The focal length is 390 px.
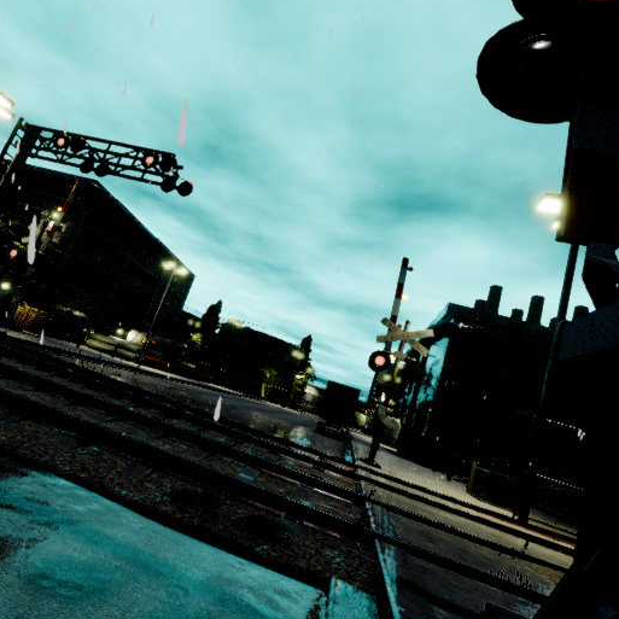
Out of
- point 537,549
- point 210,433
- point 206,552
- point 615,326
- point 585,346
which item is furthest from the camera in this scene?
point 210,433

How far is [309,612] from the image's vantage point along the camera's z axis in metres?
2.76

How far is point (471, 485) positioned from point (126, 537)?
15.5 metres

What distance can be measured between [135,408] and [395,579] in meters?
7.55

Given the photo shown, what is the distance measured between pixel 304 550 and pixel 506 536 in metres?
5.93

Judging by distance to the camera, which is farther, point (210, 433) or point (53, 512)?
point (210, 433)

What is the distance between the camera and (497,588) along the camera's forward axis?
400 cm

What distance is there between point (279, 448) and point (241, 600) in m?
6.21

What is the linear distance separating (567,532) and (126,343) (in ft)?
126

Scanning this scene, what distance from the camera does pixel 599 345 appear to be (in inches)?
67.4

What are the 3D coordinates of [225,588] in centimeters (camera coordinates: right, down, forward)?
(-62, 201, 268)

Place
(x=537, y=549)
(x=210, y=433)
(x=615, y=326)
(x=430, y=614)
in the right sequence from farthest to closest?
(x=210, y=433) > (x=537, y=549) > (x=430, y=614) > (x=615, y=326)

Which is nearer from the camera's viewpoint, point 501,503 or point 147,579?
point 147,579

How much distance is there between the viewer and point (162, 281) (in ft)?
167

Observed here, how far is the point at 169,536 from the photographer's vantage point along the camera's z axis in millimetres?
3176

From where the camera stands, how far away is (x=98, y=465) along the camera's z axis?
4.09m

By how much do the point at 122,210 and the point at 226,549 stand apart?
40.8 m

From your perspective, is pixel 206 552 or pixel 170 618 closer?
pixel 170 618

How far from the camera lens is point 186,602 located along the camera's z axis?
7.70 feet

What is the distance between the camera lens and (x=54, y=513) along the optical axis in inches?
113

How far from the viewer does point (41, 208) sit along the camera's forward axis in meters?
35.8

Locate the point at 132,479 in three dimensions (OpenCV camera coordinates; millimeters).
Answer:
(-1932, 1847, 4006)

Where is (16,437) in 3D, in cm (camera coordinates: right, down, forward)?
(-334, 146, 414)
